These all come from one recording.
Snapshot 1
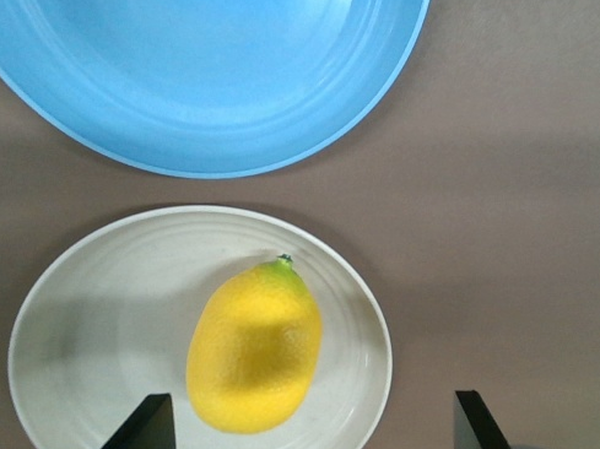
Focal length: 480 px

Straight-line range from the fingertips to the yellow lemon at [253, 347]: fifty-three millimetres.
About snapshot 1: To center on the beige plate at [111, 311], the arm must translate left.
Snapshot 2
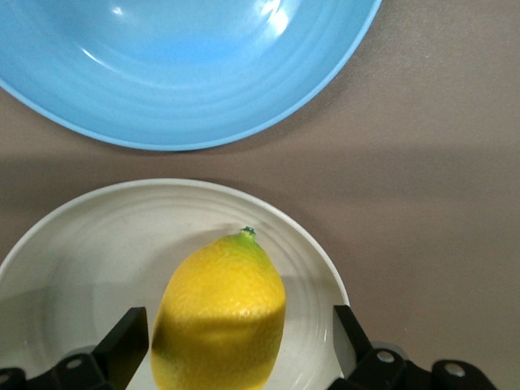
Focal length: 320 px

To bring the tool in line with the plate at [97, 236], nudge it left.
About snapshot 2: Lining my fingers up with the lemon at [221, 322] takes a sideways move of six millimetres to the left.
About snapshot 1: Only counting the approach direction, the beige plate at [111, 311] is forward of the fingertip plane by eighty-five millimetres.
